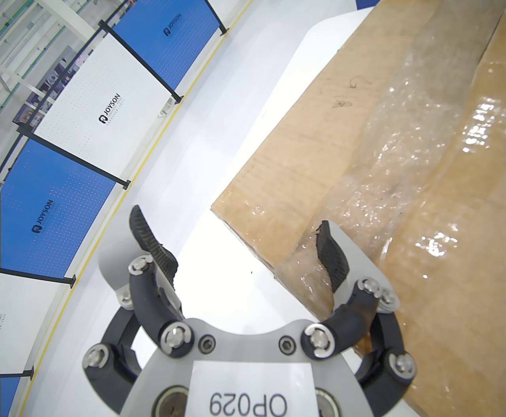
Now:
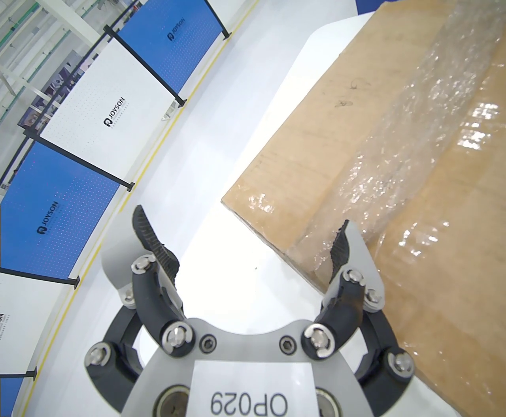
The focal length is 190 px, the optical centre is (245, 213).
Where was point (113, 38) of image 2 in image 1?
[108, 34]
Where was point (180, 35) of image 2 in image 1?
[177, 30]
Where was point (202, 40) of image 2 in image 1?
[199, 36]
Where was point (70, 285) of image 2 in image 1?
[66, 284]
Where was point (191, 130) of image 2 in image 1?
[188, 128]
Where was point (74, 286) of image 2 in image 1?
[70, 285]
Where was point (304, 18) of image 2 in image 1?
[302, 14]
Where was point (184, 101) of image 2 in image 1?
[181, 97]
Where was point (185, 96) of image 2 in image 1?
[182, 93]
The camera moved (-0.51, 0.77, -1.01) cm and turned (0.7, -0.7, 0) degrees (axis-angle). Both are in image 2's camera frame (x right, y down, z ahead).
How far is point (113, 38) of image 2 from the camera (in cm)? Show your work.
In image 1: (108, 34)
Lens distortion: too large to triangulate
Estimated depth ≈ 191.0 cm
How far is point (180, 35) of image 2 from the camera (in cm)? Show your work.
In image 1: (177, 30)
Lens distortion: too large to triangulate
Estimated depth ≈ 237.8 cm
